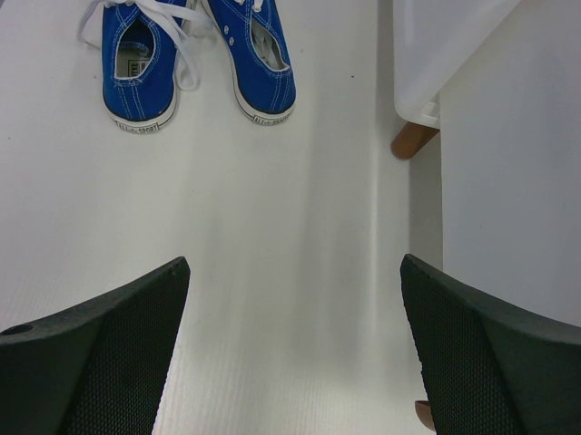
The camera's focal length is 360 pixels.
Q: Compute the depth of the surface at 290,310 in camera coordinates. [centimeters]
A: 34.6 cm
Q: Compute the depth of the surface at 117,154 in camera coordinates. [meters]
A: 0.351 m
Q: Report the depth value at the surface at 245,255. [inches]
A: 13.8 in
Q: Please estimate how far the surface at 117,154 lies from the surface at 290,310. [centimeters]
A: 23.1 cm
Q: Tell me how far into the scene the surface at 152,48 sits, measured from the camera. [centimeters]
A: 35.8 cm
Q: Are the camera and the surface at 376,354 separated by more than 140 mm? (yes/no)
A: Yes
